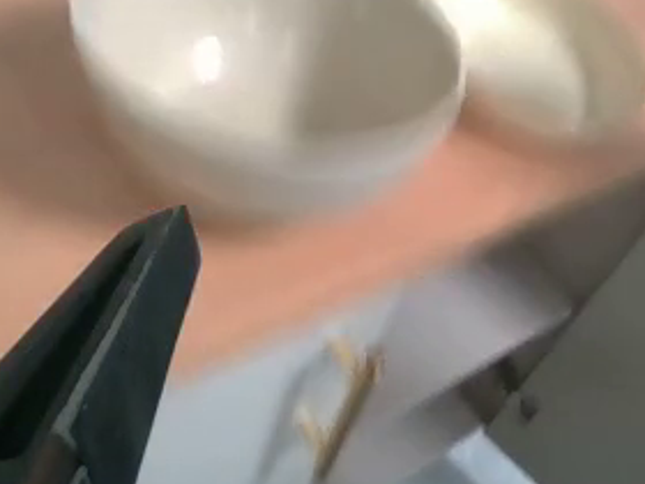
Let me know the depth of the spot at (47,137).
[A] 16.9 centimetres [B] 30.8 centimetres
[B] 30.8 centimetres
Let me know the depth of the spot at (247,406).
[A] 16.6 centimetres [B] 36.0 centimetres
[B] 36.0 centimetres
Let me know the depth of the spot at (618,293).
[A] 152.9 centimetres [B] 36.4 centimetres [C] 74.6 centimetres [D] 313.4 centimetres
[C] 74.6 centimetres
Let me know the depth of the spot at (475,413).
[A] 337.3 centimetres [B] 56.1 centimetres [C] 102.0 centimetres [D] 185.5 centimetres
[C] 102.0 centimetres
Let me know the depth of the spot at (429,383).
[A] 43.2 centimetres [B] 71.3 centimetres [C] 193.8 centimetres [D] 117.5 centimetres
[B] 71.3 centimetres
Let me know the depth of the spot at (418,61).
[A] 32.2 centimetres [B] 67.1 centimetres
[A] 32.2 centimetres
